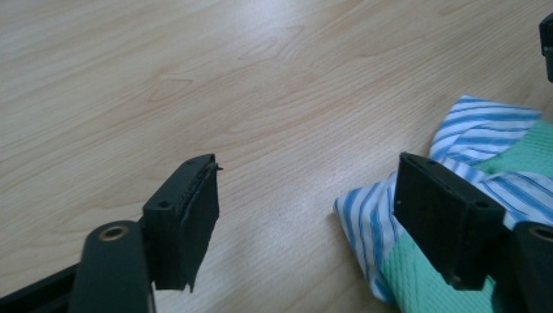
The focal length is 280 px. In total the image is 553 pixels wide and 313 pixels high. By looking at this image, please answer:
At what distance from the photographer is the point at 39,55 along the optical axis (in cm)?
20.2

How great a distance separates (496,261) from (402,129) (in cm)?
13.1

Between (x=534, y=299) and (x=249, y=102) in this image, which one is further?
(x=249, y=102)

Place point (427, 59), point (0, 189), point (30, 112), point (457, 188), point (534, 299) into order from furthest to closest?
point (427, 59), point (30, 112), point (0, 189), point (457, 188), point (534, 299)

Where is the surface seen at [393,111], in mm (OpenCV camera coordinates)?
(78, -30, 190)

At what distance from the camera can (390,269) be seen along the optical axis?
12.5cm

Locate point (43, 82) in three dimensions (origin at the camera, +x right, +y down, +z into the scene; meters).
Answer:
(-0.159, -0.051, 0.192)

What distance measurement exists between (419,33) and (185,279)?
0.243m

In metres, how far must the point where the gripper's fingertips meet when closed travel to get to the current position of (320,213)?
0.052

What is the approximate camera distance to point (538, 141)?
0.521ft

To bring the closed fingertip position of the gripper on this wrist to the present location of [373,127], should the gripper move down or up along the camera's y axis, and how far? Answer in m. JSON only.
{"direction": "up", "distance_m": 0.027}

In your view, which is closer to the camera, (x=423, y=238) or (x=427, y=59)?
(x=423, y=238)

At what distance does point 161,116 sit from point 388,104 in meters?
0.151

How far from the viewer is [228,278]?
141 millimetres

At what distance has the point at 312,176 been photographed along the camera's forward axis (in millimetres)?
167

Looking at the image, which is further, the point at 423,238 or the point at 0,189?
the point at 0,189

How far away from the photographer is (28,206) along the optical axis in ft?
0.505

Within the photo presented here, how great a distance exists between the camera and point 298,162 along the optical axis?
171mm

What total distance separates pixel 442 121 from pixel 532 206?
0.234 ft

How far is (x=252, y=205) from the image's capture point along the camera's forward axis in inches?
6.23

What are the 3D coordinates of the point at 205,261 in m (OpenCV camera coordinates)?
(-0.036, 0.054, 0.144)

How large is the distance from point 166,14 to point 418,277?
24.6 cm

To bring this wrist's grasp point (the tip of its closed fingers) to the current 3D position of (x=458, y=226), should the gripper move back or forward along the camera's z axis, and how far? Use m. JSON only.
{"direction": "back", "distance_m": 0.046}

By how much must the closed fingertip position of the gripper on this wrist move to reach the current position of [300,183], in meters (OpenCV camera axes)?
(0.004, 0.008, 0.051)

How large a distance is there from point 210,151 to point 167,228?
0.348ft

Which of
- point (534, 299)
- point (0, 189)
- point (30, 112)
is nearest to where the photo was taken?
point (534, 299)

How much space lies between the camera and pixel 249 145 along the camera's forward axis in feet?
0.574
